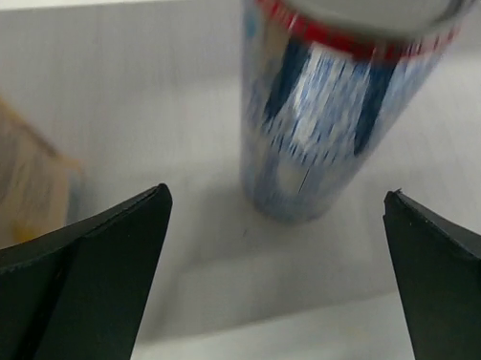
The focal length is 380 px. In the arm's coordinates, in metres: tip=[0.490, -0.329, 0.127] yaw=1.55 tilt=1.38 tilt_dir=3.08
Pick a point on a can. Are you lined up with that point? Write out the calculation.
Can: pixel (357, 5)
Going straight down, the gripper lands at: (276, 197)
Gap right in the picture: about 0.005 m
Gap up in the picture: about 0.005 m
Picture right, in the arm's axes = (cos(yaw), sin(yaw)) = (cos(1.55), sin(1.55)) = (0.021, 1.000)
Picture up, in the arm's axes = (-sin(yaw), cos(yaw)) = (-1.000, 0.021)
Move = gap right * picture right + gap up * picture up = 0.005 * (0.021, 1.000) + 0.005 * (-1.000, 0.021) = (-0.005, 0.005) m
New position = tip + move = (0.490, -0.329) + (-0.005, 0.005) = (0.485, -0.324) m
Distance to move = sqrt((-0.005)^2 + 0.005^2) = 0.007 m
Lined up (within 0.02 m)? 0.007 < 0.02, so yes
